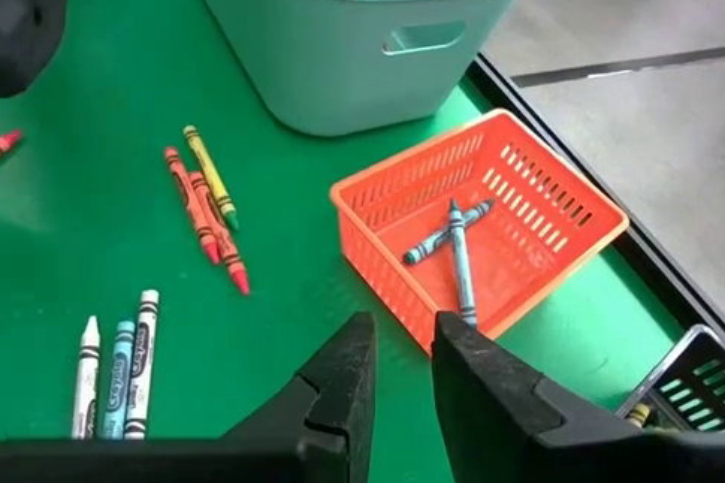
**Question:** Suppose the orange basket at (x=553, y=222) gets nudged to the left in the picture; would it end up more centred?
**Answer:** yes

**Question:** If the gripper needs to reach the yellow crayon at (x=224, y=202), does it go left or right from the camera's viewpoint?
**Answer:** left

